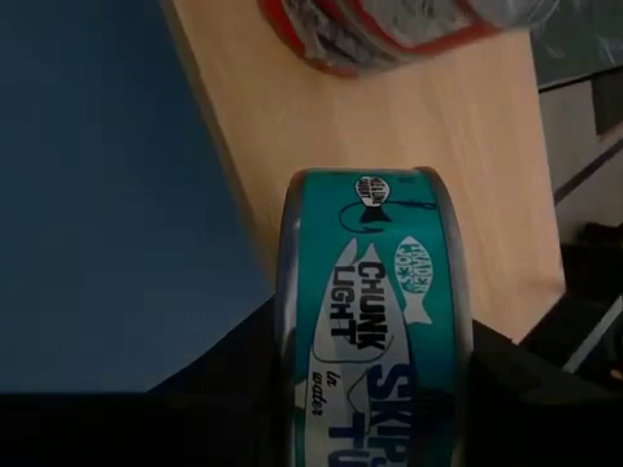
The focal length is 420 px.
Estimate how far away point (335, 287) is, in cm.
7.5
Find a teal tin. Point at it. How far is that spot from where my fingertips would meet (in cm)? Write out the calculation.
Where the fingertips would meet: pixel (354, 306), depth ≈ 10.9 cm
Teal tin: pixel (371, 297), depth ≈ 7.4 cm
Ahead = object depth - fingertip depth = 7.4 - 10.9 = -3.5 cm
Right of the fingertips ≈ 0.0 cm
Down from the fingertips ≈ -0.7 cm
Distance = √(ahead² + right² + down²) = √((-3.5)² + 0.0² + (-0.7)²) = 3.6 cm
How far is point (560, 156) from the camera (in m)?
2.30
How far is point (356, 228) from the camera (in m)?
0.08
